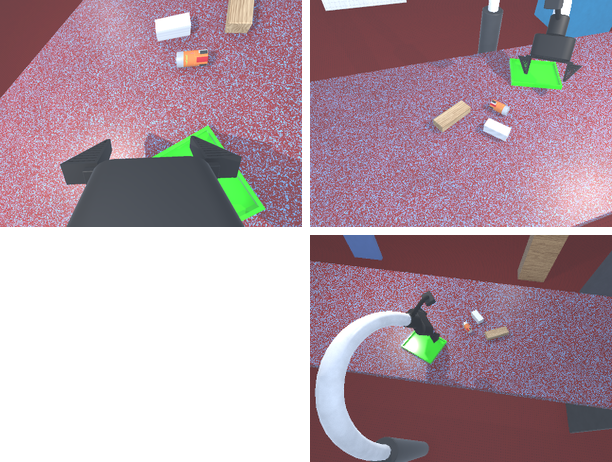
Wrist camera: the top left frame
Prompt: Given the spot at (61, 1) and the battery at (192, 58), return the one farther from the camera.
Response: Looks like the spot at (61, 1).

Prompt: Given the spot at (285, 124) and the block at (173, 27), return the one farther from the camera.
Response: Looks like the block at (173, 27).

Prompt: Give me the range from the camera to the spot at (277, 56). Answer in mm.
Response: It's roughly 227 mm from the lens.

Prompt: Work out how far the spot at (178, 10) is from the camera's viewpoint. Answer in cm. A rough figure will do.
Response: Looks like 29 cm.

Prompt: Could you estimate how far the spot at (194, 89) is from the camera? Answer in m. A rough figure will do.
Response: Looks like 0.24 m.

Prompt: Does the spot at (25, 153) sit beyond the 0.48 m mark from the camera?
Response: no

